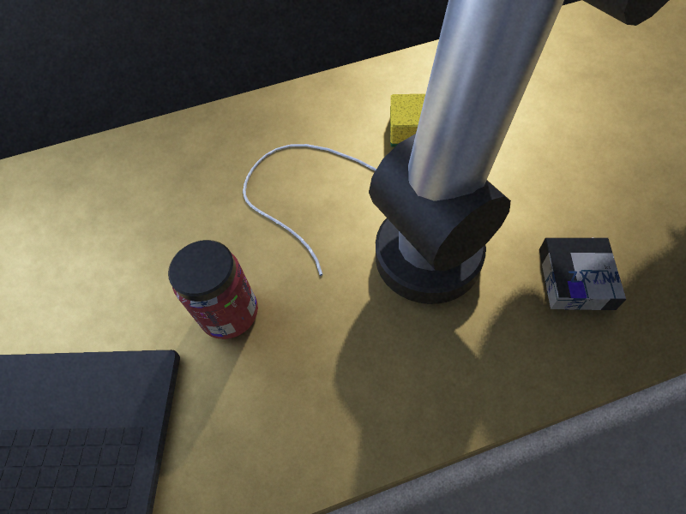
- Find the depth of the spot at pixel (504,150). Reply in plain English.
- The spot at pixel (504,150) has a depth from the camera of 0.67m.
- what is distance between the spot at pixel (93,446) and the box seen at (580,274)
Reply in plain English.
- Taking depth into account, the spot at pixel (93,446) and the box seen at (580,274) are 0.54m apart.
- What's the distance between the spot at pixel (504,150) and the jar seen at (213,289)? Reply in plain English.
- The vector from the spot at pixel (504,150) to the jar seen at (213,289) has a length of 0.45m.
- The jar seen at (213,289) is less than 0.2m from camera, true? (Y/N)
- N
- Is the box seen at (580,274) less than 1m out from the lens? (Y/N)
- Y
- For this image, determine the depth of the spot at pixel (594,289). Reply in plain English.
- From where the picture was taken, the spot at pixel (594,289) is about 0.52m away.
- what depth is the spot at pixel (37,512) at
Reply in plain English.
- By my estimate, the spot at pixel (37,512) is 0.45m from the camera.
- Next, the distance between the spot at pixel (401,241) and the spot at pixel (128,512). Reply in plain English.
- The estimated distance from the spot at pixel (128,512) to the spot at pixel (401,241) is 0.38m.
